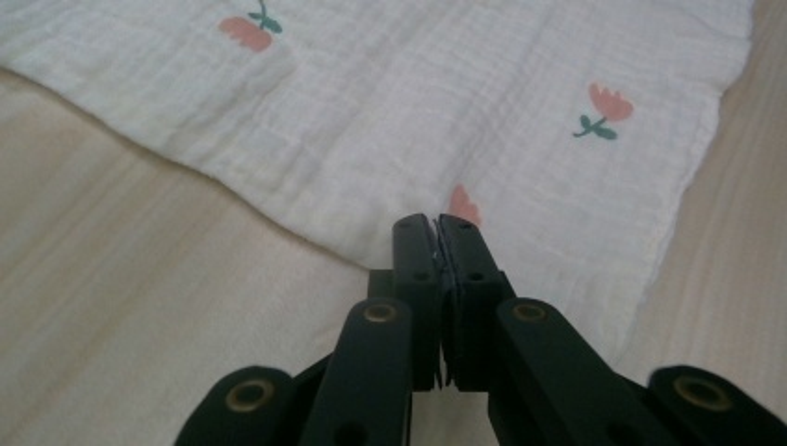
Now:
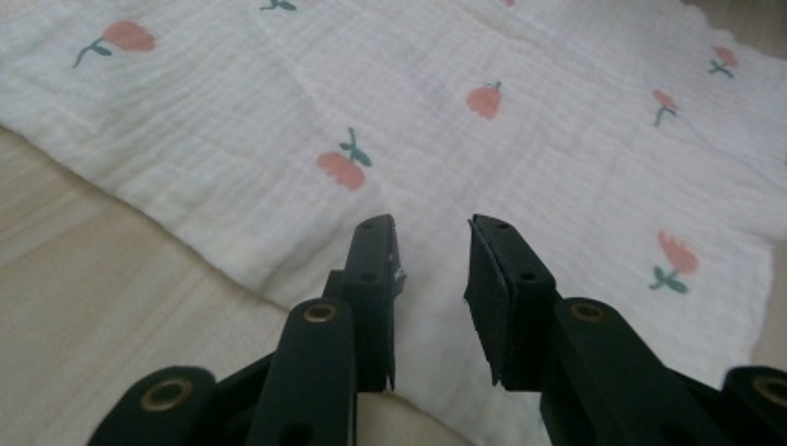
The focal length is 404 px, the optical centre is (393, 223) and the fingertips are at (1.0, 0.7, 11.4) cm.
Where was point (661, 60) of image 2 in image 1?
out of view
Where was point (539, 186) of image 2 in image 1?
[463, 38]
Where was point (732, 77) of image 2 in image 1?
out of view
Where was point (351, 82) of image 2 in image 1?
out of view
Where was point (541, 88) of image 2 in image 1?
out of view
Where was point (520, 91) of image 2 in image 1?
out of view
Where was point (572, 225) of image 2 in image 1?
[500, 70]
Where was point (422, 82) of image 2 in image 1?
out of view
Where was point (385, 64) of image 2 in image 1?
out of view
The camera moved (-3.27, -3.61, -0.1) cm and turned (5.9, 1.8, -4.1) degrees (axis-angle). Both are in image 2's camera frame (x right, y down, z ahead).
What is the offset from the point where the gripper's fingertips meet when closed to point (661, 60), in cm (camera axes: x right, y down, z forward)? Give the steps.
In image 1: out of view, so can't triangulate
Estimated depth ≈ 21.7 cm
Right of the camera = (x - centre x) * depth / focal length = (661 - 393) * 21.7 / 404 = 14.4 cm
Down from the camera = (y - centre y) * depth / focal length = (60 - 223) * 21.7 / 404 = -8.8 cm
Offset = (right, down, depth) - fingertips = (14.4, -8.8, 21.7) - (1.0, 0.7, 11.4) = (13.4, -9.5, 10.3) cm
Is that point where the fingertips would close? no
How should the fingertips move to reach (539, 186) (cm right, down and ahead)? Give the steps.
In image 1: (463, 38)
Lens distortion: small
Corrected for the turn = (463, 38) rotated by (-5.9, -1.8, 4.1) degrees = (458, 92)
Parallax in y = 92 - 186 = -94 px
Pixels from centre = 92 - 223 = -131 px
Depth = (focal length * move down - pixels from centre * move ahead) / parallax = (404 * (-3.61) - (-131) * (-0.1)) / (-94) = (-1458.44 - 13.1) / (-94) = -1471.54 / (-94) = 15.7 cm
Right of the camera = (x - centre x) * depth / focal length = (539 - 393) * 15.7 / 404 = 5.7 cm
Down from the camera = (y - centre y) * depth / focal length = (186 - 223) * 15.7 / 404 = -1.4 cm
Offset = (right, down, depth) - fingertips = (5.7, -1.4, 15.7) - (1.0, 0.7, 11.4) = (4.7, -2.1, 4.3) cm
Is that point where the fingertips would close? no
